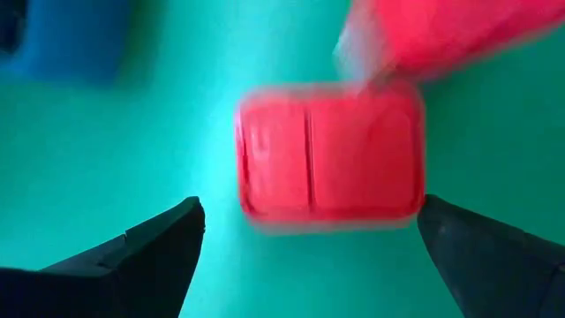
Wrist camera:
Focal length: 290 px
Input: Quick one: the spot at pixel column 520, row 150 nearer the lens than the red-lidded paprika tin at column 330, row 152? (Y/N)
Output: N
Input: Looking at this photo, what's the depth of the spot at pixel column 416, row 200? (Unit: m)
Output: 0.10
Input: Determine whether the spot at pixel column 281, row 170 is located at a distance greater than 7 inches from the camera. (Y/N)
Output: N
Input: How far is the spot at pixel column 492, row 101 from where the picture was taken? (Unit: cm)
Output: 18
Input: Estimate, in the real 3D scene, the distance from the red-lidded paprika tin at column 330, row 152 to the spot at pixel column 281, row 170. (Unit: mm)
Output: 18
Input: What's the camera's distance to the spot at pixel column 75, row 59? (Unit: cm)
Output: 15
